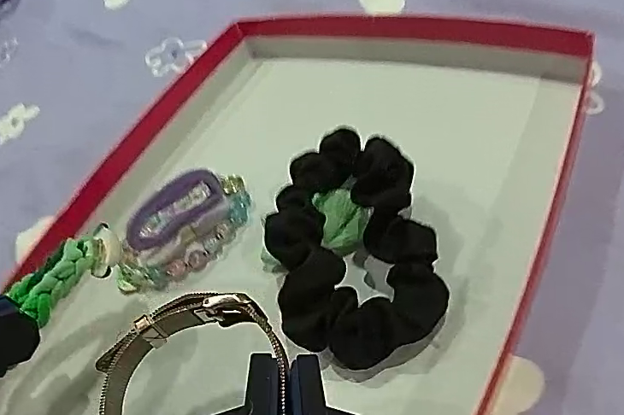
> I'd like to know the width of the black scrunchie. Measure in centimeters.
5.3 centimetres
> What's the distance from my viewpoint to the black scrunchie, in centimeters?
17.1 centimetres
